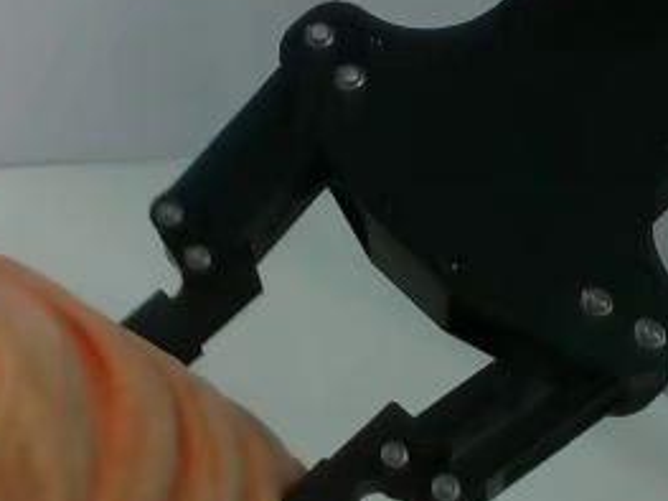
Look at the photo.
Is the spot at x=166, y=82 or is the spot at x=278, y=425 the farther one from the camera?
the spot at x=166, y=82
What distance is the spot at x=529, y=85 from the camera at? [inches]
8.0 inches
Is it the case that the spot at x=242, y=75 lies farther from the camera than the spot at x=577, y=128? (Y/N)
Y
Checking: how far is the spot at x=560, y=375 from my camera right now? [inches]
7.7 inches
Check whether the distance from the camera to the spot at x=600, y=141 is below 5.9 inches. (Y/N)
N
